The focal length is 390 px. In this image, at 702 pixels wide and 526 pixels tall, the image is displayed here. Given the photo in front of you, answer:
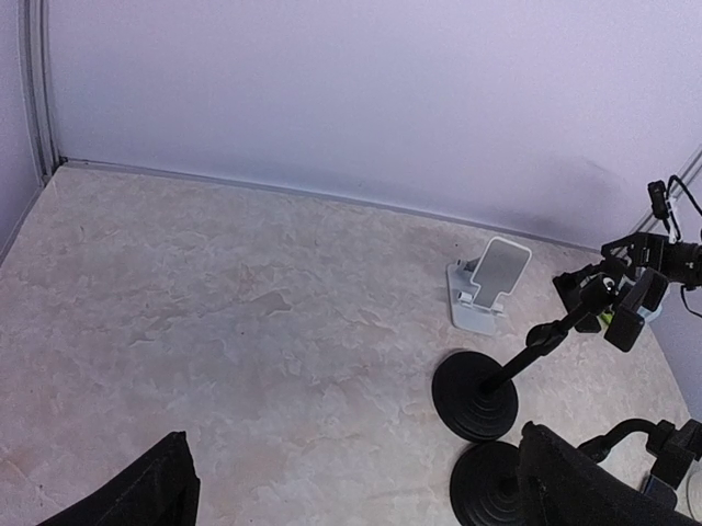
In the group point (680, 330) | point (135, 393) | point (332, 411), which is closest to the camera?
point (135, 393)

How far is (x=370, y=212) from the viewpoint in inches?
22.73

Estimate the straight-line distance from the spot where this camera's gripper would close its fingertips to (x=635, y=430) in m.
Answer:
0.244

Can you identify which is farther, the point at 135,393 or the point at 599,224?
the point at 599,224

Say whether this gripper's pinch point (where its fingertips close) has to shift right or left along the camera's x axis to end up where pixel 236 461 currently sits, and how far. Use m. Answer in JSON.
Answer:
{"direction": "left", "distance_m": 0.101}

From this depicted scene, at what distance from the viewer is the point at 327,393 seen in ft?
1.199

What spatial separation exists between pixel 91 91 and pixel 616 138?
2.792 ft

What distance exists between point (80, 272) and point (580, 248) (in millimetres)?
923

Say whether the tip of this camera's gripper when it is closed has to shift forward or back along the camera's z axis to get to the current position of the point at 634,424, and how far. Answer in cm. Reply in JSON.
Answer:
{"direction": "forward", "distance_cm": 11.5}

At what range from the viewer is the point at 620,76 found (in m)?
0.472

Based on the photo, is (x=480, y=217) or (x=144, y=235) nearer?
(x=144, y=235)

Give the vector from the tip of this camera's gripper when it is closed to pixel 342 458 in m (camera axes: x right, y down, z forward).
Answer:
(-0.010, 0.128, 0.231)

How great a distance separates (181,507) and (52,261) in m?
0.401

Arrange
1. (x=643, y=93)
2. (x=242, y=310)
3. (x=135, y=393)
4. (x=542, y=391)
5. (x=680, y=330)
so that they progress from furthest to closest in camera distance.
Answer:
(x=680, y=330) → (x=643, y=93) → (x=542, y=391) → (x=242, y=310) → (x=135, y=393)

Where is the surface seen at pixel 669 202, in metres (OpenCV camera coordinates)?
(0.451, -0.087, 0.416)

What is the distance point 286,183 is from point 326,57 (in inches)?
8.11

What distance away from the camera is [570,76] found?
1.558 feet

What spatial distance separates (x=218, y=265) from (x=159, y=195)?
0.472ft

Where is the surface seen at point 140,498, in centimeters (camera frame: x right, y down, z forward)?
(-4.6, 5.1, 6.5)

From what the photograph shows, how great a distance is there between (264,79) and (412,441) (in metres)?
0.456

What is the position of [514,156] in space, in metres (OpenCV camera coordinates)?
(0.267, -0.176, 0.583)

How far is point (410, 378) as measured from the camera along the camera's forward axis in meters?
0.407

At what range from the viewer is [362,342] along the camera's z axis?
0.420m

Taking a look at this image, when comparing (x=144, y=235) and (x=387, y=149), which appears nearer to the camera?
(x=144, y=235)

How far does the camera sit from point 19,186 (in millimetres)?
386

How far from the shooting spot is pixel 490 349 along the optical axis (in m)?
0.472

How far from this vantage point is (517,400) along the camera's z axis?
0.414 meters
